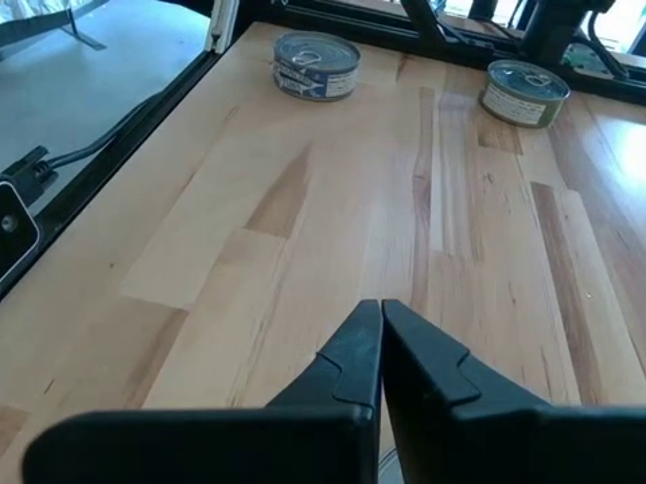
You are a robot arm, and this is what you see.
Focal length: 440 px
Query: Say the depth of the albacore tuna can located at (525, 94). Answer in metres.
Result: The distance from the camera to the albacore tuna can located at (525, 94) is 0.431 metres.
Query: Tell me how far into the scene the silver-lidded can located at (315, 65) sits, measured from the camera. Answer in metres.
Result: The silver-lidded can located at (315, 65) has a depth from the camera of 0.402 metres.
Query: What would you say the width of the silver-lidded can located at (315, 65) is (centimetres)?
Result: In reality, the silver-lidded can located at (315, 65) is 7.7 centimetres wide.
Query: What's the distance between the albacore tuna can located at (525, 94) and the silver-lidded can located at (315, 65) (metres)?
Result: The distance from the albacore tuna can located at (525, 94) to the silver-lidded can located at (315, 65) is 0.209 metres.
